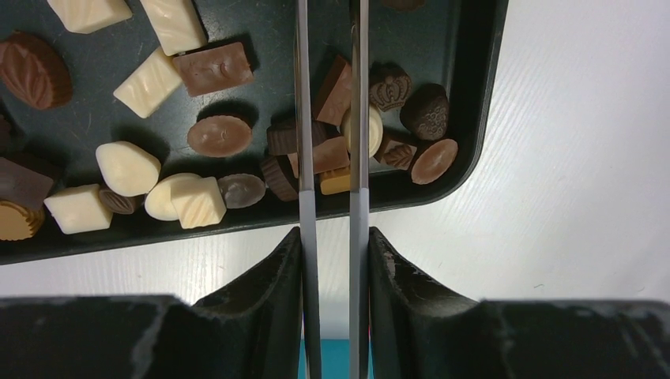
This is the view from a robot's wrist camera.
nearest pick (the surface at column 654, row 335, the surface at column 609, row 180): The surface at column 654, row 335
nearest pick (the surface at column 104, row 329, the surface at column 193, row 212): The surface at column 104, row 329
nearest pick (the surface at column 124, row 216, the surface at column 227, row 42): The surface at column 227, row 42
d(the surface at column 124, row 216, the surface at column 193, row 212): 5.5 centimeters
real distance the surface at column 609, row 180 to the surface at column 654, row 335: 31.8 centimeters
sensor-to-surface at column 471, row 264 distance: 31.0 centimeters
